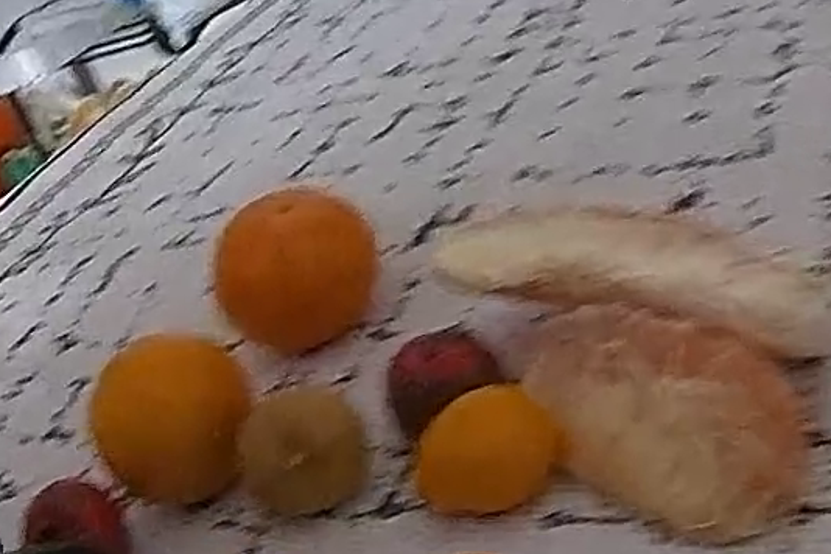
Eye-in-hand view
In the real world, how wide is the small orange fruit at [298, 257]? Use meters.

0.041 meters.

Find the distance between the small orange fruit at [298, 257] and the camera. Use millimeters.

276 millimeters.

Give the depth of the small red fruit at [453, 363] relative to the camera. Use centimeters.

23.5 centimeters.

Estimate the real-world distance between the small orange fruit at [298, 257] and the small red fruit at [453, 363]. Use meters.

0.061 meters.

